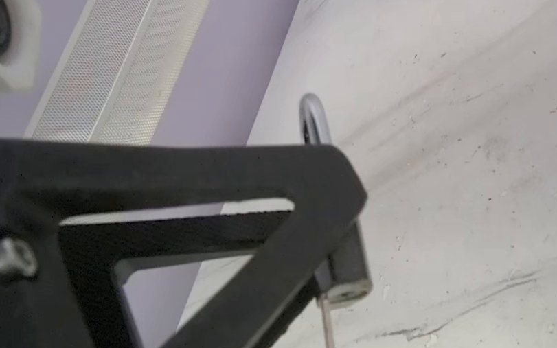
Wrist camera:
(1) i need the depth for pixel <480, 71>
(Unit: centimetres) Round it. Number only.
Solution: 33
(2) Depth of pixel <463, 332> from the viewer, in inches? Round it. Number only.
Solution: 10
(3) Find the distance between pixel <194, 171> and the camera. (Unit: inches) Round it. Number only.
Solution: 4
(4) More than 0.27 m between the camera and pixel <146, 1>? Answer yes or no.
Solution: yes
